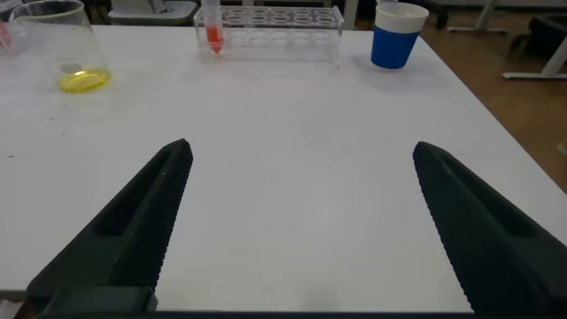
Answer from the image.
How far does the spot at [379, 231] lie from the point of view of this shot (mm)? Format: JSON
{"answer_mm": 267}
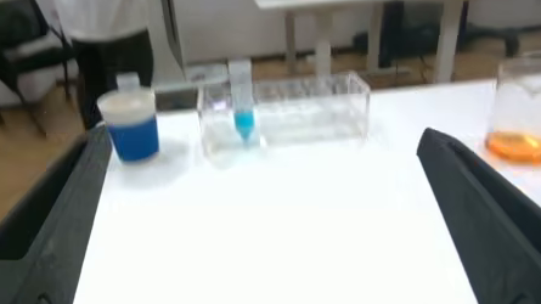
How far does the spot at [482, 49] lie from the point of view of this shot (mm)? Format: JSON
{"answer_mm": 3426}
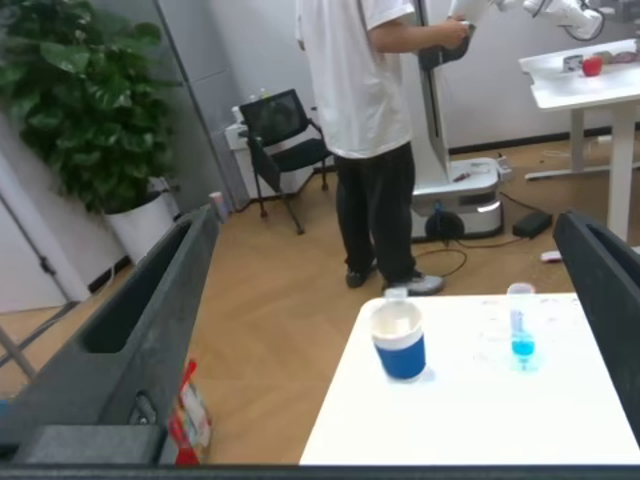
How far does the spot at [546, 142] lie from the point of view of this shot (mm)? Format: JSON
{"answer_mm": 3158}
